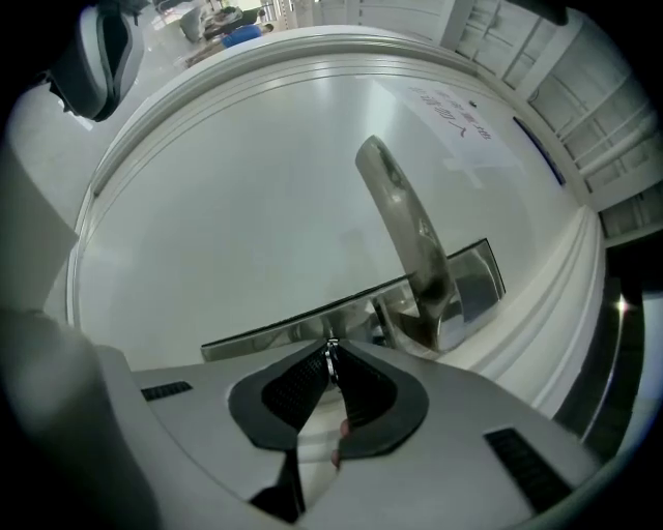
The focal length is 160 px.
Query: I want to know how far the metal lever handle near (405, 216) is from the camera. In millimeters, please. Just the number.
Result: 74
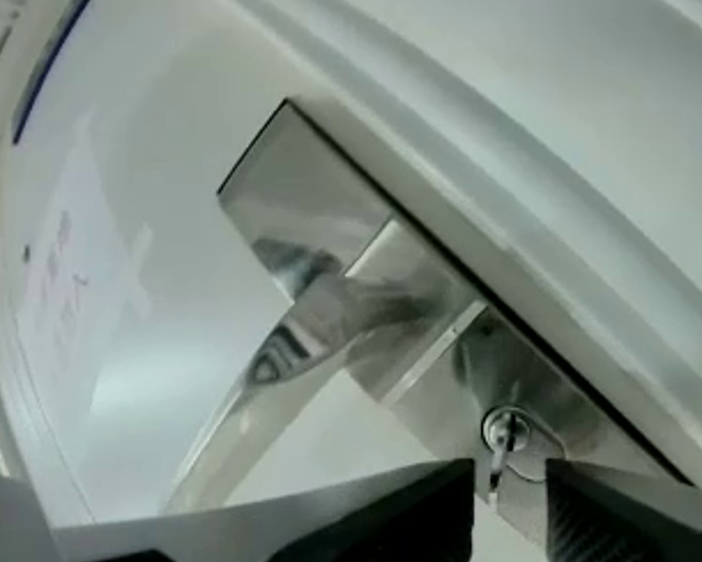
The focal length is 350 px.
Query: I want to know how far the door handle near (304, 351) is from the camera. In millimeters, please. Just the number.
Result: 97
